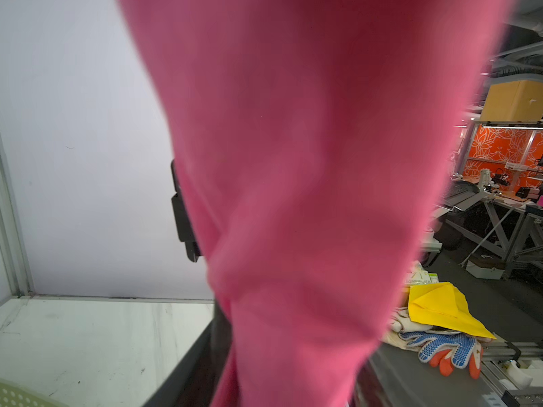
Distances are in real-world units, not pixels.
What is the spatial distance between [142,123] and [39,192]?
1.043ft

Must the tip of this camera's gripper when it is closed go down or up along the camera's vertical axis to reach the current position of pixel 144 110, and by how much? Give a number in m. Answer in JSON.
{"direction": "up", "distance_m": 0.264}

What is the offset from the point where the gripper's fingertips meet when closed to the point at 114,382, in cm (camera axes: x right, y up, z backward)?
(-31.6, -28.4, -38.8)

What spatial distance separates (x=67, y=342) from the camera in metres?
0.551

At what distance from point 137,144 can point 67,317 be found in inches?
17.37

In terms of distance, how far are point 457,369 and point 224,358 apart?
2.564 ft

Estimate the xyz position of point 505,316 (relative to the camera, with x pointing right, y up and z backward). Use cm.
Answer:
(208.4, -94.1, -190.4)

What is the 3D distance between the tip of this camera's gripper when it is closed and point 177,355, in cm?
56.8

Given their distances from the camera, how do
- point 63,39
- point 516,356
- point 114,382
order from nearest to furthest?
point 114,382 → point 63,39 → point 516,356

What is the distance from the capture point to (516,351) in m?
0.599

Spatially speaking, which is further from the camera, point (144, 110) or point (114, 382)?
point (144, 110)

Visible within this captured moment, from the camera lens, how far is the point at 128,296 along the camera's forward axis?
0.734 meters

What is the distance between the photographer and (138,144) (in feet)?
1.986

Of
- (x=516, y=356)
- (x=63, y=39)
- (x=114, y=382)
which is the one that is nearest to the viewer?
(x=114, y=382)

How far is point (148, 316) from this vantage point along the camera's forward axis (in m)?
0.636

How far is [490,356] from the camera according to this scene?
1.944ft

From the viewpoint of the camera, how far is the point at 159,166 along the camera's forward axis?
62.5 cm

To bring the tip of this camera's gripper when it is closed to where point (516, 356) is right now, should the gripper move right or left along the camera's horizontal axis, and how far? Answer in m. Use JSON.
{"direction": "right", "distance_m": 0.677}

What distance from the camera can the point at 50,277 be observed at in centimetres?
70.1

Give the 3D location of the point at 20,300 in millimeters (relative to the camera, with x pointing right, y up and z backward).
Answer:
(-655, -238, -647)

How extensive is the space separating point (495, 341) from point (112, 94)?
119.6 cm

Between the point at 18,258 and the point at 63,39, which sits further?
the point at 18,258

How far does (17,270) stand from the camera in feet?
2.208

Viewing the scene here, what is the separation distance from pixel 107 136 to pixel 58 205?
0.227 meters

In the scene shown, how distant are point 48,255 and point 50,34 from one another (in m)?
0.524

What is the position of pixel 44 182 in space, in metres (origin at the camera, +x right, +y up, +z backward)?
(-0.574, 0.049, -0.620)

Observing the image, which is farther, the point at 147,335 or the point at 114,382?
the point at 147,335
